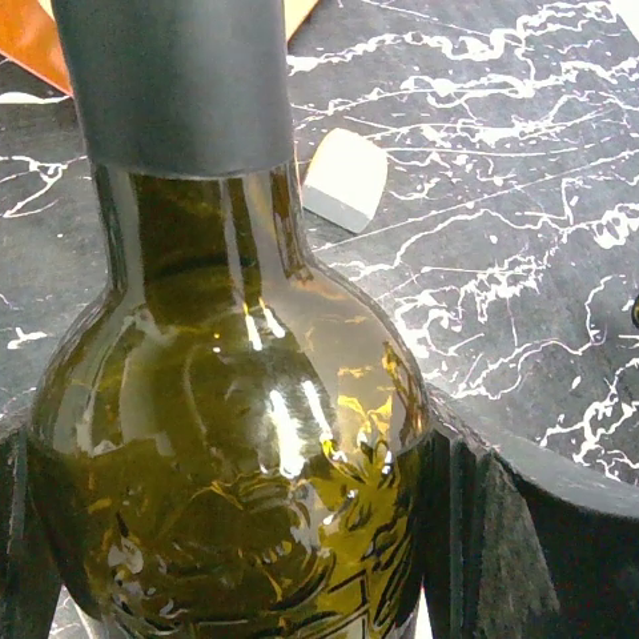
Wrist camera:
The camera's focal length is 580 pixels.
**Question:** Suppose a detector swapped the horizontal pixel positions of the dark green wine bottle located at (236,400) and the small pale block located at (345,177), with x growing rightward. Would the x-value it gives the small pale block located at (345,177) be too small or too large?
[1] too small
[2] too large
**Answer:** 1

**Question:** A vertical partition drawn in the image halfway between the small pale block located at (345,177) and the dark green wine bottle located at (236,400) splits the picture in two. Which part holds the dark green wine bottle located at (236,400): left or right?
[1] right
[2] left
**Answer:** 2

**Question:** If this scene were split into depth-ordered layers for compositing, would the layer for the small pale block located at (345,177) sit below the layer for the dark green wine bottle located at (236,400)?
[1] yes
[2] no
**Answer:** 1

